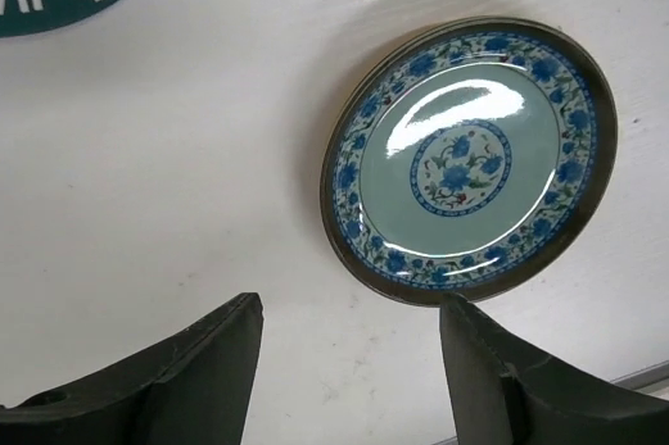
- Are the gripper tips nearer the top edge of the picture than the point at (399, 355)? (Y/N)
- Y.
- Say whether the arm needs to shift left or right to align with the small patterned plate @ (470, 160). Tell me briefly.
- Right, I think.
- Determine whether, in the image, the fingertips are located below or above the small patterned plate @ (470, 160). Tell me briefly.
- In the image, the fingertips are below the small patterned plate @ (470, 160).
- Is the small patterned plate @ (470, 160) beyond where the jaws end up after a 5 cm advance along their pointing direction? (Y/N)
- Y
